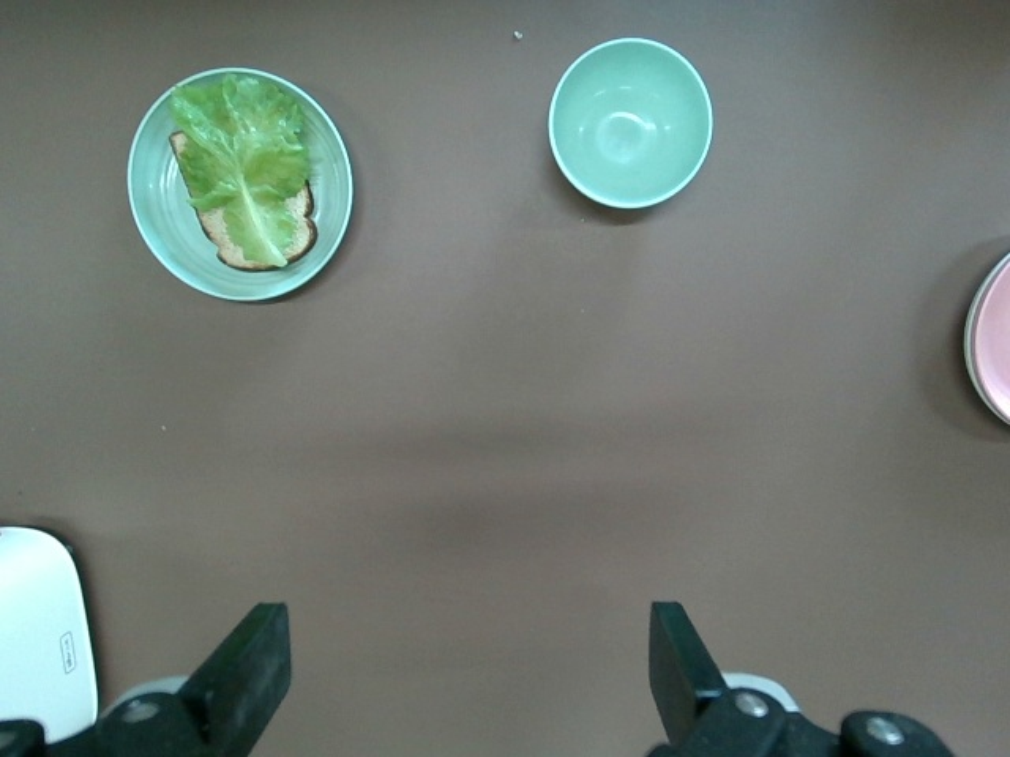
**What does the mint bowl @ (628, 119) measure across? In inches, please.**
roughly 5.4 in

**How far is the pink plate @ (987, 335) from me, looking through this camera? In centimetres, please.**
Its depth is about 55.0 cm.

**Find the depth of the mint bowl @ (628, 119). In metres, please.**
I'd estimate 0.536 m.

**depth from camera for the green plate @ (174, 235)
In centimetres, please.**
55.1 cm, roughly.

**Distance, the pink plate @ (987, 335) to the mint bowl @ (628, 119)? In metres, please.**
Around 0.379 m.

